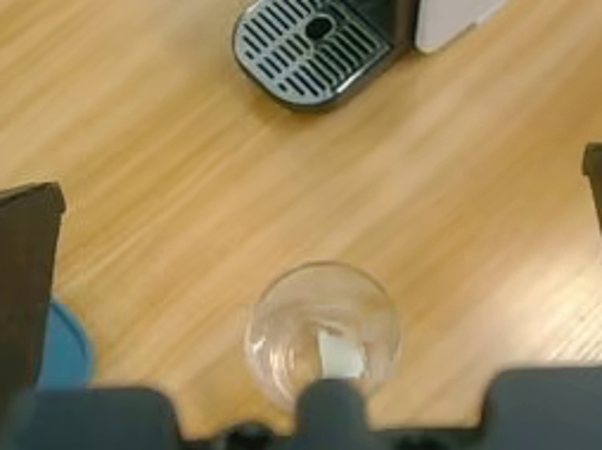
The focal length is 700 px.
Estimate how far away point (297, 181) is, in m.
0.432
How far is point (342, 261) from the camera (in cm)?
41.6
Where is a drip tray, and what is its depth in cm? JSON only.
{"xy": [306, 48], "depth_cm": 43.4}
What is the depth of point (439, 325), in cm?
40.2
